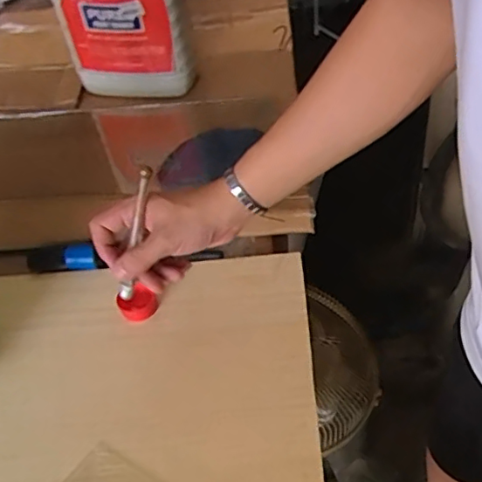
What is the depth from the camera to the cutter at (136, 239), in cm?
49.6
